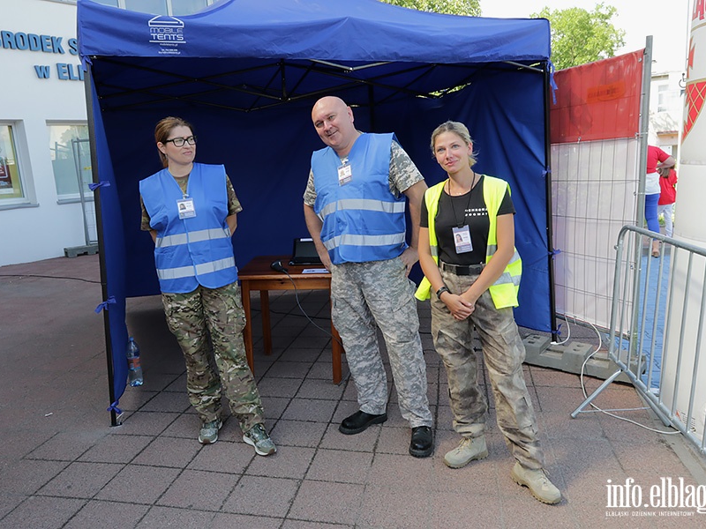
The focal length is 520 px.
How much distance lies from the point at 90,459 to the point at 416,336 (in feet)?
6.20

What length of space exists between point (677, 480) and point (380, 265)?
1699mm

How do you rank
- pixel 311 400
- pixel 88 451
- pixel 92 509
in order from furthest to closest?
1. pixel 311 400
2. pixel 88 451
3. pixel 92 509

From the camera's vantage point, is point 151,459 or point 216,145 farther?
point 216,145

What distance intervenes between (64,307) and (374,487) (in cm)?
514

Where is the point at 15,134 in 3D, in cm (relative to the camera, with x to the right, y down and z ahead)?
(-588, -226, 901)

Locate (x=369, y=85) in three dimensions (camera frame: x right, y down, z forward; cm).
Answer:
(14, -160, 465)

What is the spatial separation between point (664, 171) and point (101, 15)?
7.07 m

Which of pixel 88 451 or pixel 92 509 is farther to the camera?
pixel 88 451

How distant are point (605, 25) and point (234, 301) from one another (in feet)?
89.4

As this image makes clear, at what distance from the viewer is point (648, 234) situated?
2.64m

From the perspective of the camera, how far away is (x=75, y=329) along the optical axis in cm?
528

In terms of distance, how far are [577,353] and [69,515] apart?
312 cm

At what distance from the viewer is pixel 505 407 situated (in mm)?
2311

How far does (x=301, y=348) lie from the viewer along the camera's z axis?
14.6 feet

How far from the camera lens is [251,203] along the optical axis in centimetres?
545

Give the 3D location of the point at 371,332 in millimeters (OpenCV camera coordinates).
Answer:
(106, 383, 2915)

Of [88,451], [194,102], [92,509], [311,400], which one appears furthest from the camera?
[194,102]

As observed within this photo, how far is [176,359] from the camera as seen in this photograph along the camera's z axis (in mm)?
4304

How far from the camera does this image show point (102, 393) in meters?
3.68

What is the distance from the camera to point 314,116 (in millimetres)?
2588

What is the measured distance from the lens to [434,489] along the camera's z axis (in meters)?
2.42

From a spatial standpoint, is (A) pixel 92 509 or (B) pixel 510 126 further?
(B) pixel 510 126
